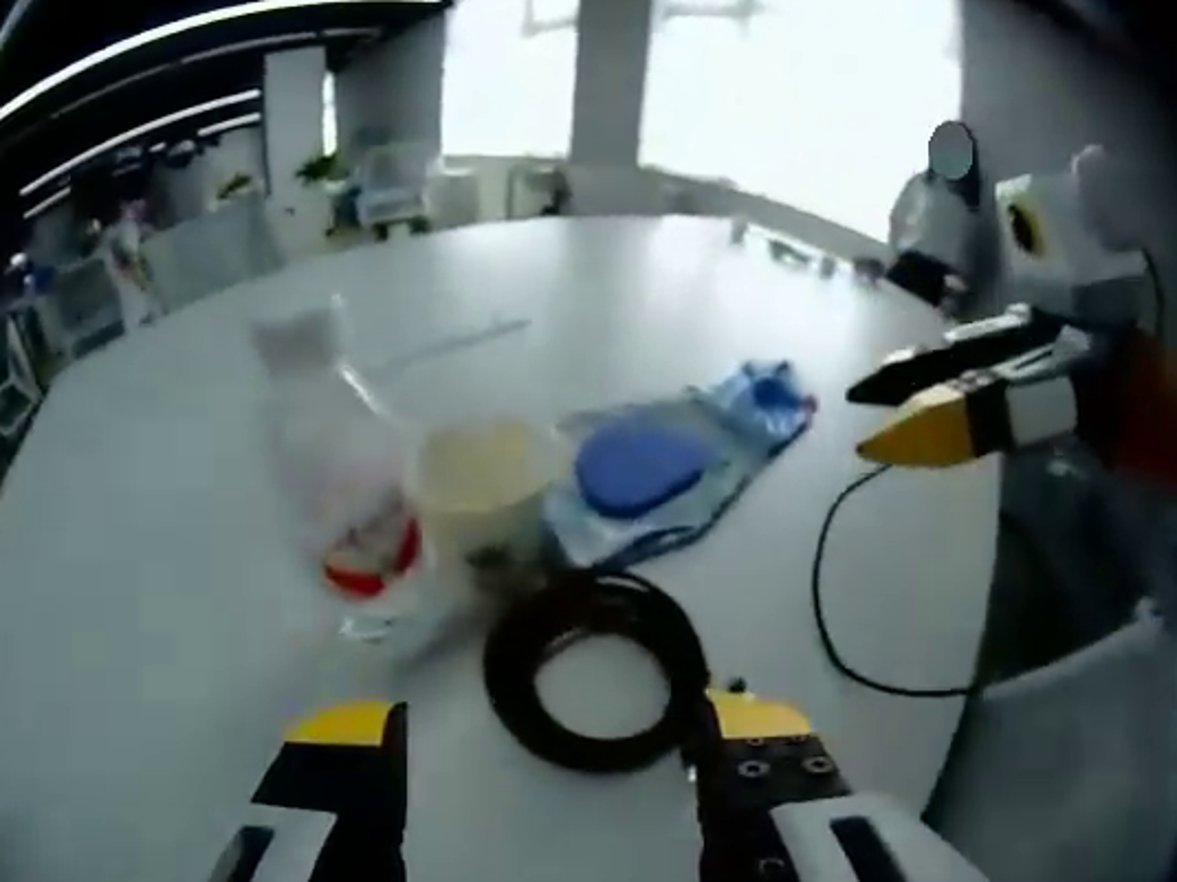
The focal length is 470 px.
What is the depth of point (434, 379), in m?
0.431
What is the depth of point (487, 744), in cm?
19.9
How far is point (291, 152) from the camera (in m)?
3.370
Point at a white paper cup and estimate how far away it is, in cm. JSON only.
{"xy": [480, 473], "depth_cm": 22.1}
